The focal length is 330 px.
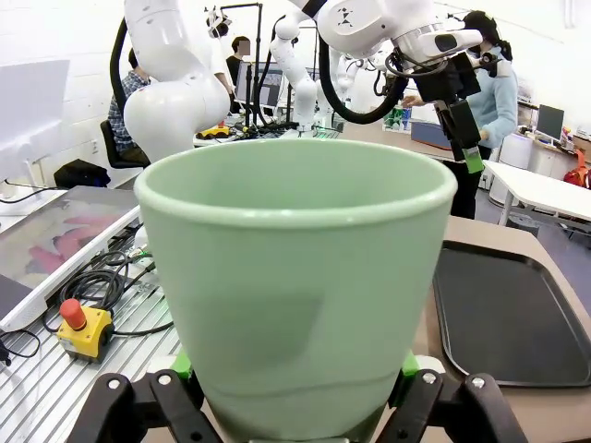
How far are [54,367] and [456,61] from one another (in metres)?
0.797

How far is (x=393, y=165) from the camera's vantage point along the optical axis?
107 millimetres

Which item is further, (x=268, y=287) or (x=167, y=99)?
(x=167, y=99)

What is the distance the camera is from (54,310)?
540mm

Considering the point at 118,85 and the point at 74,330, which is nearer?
the point at 74,330

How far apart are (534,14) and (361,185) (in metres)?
5.685

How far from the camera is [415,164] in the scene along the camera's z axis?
0.098 metres

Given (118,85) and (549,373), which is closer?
(549,373)

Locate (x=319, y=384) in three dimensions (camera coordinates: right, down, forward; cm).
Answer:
(0.5, 3.7, 7.4)

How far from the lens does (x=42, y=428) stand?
319 mm

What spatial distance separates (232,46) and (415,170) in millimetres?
4008

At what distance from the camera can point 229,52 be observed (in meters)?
3.430

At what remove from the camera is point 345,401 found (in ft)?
0.263

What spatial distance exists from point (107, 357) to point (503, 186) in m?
4.350

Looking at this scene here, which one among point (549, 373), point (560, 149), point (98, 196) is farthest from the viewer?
point (560, 149)

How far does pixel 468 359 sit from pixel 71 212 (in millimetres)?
984

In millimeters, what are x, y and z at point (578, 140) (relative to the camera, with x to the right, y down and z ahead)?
(3505, -1092, 2997)

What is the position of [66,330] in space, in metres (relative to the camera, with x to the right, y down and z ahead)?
(-0.375, 0.167, 0.434)

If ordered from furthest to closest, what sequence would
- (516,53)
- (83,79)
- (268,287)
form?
1. (516,53)
2. (83,79)
3. (268,287)

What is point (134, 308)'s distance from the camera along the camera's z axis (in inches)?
23.01

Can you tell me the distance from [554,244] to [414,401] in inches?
147.37

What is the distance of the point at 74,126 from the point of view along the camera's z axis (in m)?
2.288

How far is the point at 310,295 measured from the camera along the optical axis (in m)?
0.061
